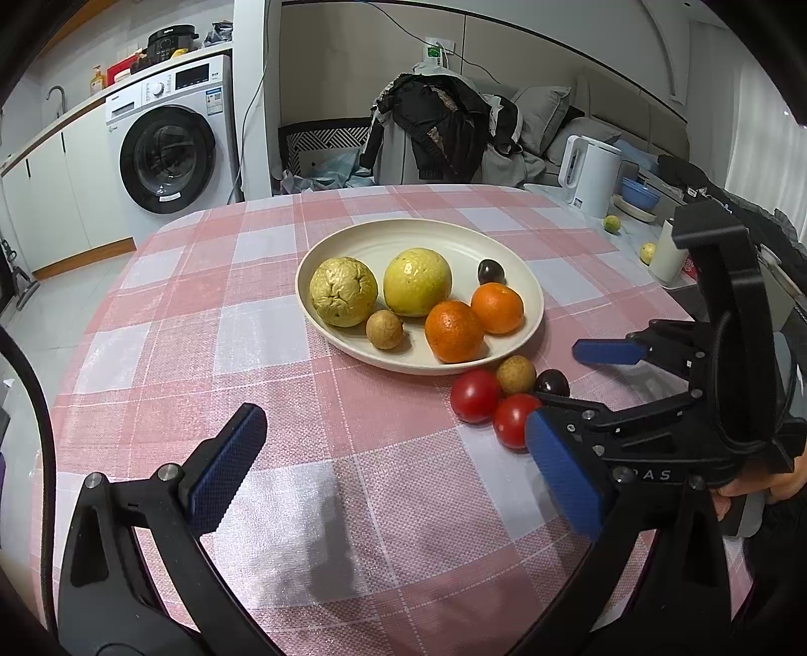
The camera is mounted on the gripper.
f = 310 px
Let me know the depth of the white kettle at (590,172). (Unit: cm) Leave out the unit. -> 67.5
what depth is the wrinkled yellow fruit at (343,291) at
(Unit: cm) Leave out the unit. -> 19.5
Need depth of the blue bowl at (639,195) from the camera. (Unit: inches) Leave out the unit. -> 30.8
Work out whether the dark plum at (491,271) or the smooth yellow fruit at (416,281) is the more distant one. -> dark plum
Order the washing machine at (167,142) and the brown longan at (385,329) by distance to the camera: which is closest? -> brown longan
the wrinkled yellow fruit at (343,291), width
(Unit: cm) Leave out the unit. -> 4.6
